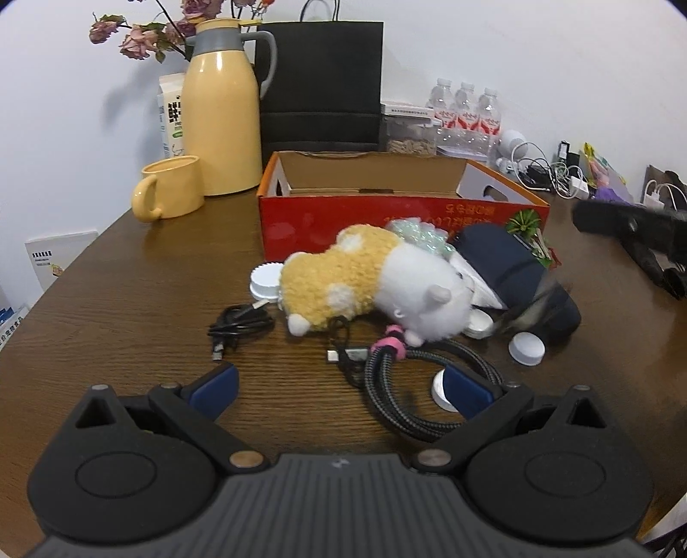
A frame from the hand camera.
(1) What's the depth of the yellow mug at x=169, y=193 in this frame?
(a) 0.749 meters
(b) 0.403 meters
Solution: b
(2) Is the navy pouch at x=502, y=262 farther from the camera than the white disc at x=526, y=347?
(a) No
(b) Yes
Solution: b
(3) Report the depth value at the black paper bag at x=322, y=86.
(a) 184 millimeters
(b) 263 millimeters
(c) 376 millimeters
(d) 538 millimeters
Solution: d
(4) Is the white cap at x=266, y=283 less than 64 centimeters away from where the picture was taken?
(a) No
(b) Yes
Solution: b
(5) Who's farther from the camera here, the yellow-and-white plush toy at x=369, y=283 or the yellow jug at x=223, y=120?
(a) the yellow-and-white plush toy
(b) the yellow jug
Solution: b
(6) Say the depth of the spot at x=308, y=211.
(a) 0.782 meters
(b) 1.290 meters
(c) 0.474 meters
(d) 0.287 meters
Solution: d
